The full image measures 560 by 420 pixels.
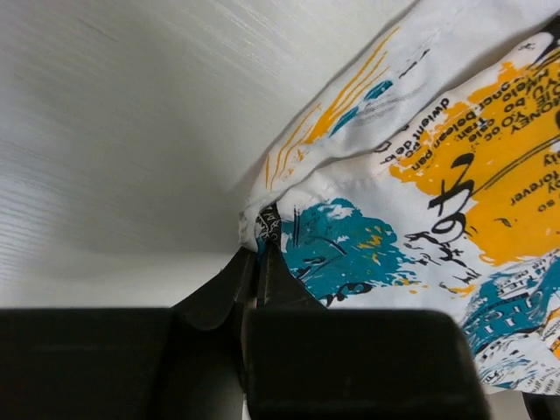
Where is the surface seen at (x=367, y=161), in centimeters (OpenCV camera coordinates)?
(3.2, -1.8, 11.6)

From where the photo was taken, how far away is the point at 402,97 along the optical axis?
10.1cm

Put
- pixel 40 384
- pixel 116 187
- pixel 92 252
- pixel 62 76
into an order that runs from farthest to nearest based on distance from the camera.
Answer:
pixel 92 252 → pixel 116 187 → pixel 62 76 → pixel 40 384

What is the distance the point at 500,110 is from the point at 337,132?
52 mm

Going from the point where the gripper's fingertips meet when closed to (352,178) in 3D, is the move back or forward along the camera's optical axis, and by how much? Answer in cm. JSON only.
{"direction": "back", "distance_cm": 3.0}

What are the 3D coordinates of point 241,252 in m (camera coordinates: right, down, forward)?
(-0.012, 0.015, 0.130)

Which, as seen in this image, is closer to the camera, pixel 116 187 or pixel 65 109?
pixel 65 109

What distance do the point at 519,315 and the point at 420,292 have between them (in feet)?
0.317

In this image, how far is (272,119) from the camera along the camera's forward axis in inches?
4.01

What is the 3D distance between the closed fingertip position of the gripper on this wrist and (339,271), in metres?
0.036

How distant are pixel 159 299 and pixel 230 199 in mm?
80

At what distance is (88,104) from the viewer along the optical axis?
89 mm

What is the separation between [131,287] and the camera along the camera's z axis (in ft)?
0.525

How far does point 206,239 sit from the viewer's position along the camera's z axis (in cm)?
14.2

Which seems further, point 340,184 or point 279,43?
point 340,184

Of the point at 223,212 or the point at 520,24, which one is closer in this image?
the point at 520,24

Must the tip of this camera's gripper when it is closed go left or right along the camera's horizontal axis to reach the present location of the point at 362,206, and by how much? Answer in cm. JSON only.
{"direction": "right", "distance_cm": 3.9}

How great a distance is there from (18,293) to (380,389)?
17.2 cm

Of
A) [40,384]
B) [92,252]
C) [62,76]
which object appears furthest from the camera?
[92,252]

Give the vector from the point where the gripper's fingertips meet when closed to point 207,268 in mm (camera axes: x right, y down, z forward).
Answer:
(-25, 8, 8)

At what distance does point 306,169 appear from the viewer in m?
0.116

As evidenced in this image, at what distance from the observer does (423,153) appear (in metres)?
0.115

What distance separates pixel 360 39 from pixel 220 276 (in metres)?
0.075

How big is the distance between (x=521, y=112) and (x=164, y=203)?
12.2cm

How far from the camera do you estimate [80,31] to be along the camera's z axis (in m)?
0.076

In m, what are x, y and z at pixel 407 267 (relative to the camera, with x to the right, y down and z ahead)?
(0.060, 0.024, 0.154)

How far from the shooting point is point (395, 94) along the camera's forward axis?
10.0 cm
